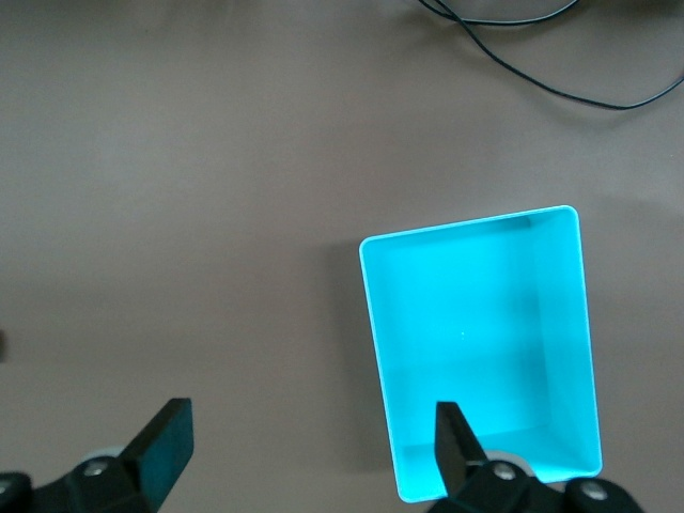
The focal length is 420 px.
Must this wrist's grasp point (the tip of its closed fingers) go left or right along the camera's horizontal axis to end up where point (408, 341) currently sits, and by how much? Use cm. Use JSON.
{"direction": "right", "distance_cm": 10.0}

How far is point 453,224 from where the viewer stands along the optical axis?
0.46 meters

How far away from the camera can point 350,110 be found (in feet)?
1.77

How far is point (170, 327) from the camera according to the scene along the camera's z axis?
0.57 metres

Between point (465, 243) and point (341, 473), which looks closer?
point (465, 243)

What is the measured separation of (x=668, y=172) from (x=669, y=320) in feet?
0.66

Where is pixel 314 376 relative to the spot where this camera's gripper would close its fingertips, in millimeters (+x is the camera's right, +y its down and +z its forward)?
(-31, 106, 415)

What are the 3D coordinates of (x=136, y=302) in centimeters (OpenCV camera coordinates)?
(-28.8, 6.2, 56.9)

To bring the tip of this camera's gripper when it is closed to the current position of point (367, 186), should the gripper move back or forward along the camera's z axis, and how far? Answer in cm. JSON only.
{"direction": "forward", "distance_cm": 38.6}

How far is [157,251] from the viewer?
1.841 ft

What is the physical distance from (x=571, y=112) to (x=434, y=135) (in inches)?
7.15

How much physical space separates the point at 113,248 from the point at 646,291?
731 mm

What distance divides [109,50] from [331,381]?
0.53 metres

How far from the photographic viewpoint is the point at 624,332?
56.9 centimetres

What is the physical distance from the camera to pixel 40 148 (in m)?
0.55

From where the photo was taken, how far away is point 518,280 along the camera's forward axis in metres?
0.56

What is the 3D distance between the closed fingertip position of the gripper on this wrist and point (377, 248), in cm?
40.4

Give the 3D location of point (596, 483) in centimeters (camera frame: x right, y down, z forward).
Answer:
(5.9, 5.3, 9.6)

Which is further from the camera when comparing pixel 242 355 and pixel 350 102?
pixel 242 355

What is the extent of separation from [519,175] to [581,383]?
0.27 m

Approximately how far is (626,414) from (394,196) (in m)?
0.45

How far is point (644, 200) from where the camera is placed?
54.9 cm

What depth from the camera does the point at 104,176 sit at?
55.1cm

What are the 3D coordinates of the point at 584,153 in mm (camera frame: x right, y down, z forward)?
(317, -139, 543)

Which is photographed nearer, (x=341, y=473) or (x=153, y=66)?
(x=153, y=66)
